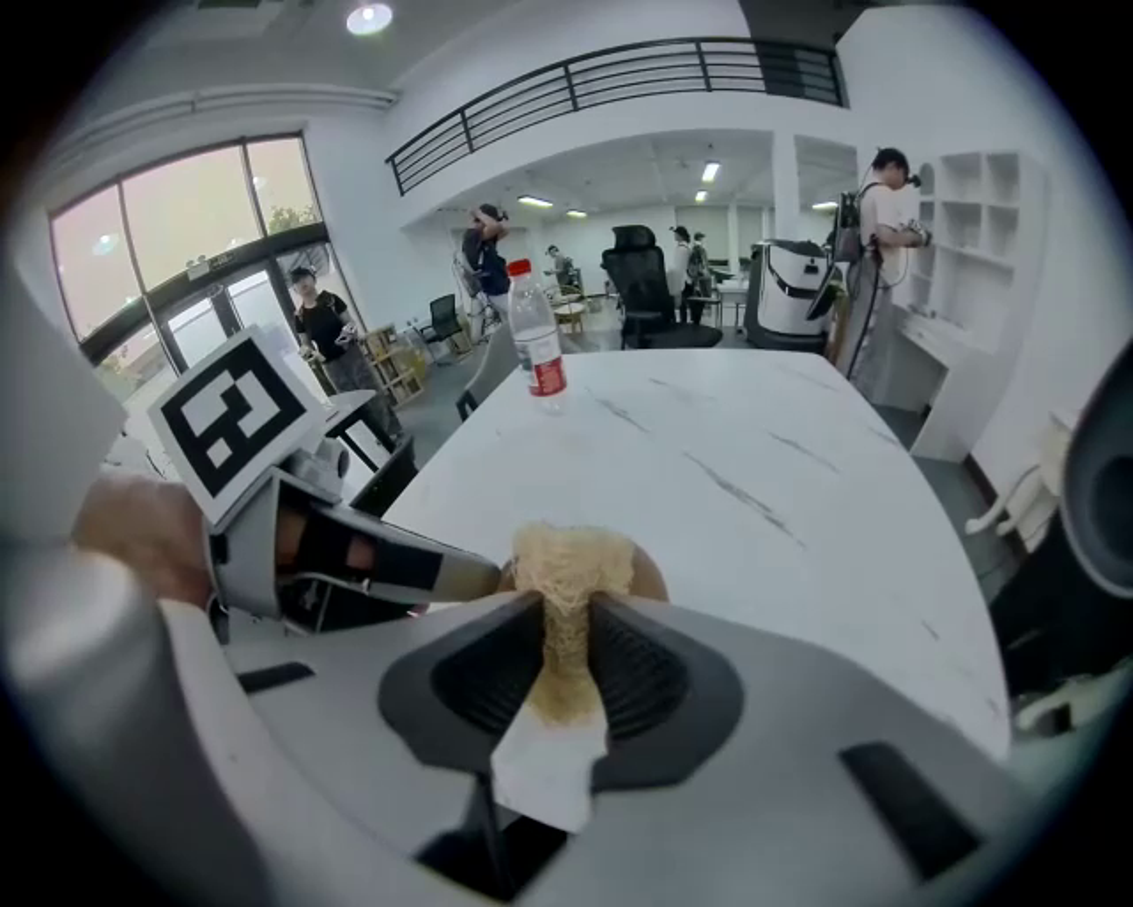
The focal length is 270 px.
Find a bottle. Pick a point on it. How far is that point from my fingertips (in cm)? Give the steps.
Where the fingertips would meet: at (553, 585), depth ≈ 10.7 cm
Bottle: at (533, 323), depth ≈ 33.4 cm
Ahead = object depth − fingertip depth = 33.4 − 10.7 = 22.7 cm
Right of the fingertips ≈ -4.2 cm
Down from the fingertips ≈ -23.6 cm
Total distance = √(ahead² + right² + down²) = √(22.7² + (-4.2)² + (-23.6)²) = 33.0 cm
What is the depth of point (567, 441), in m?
0.358
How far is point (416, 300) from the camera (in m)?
3.542
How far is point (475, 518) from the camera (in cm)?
28.5
